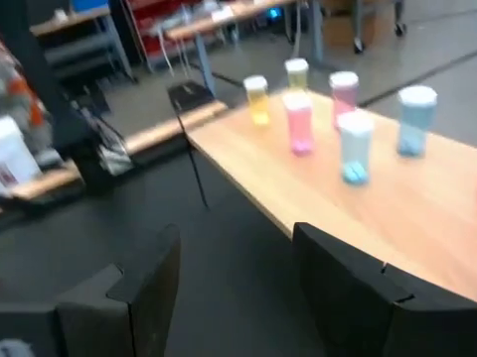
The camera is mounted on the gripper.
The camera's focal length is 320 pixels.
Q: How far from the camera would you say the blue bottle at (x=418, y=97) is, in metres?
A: 0.279 metres
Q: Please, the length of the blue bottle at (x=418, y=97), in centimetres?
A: 6.7 centimetres
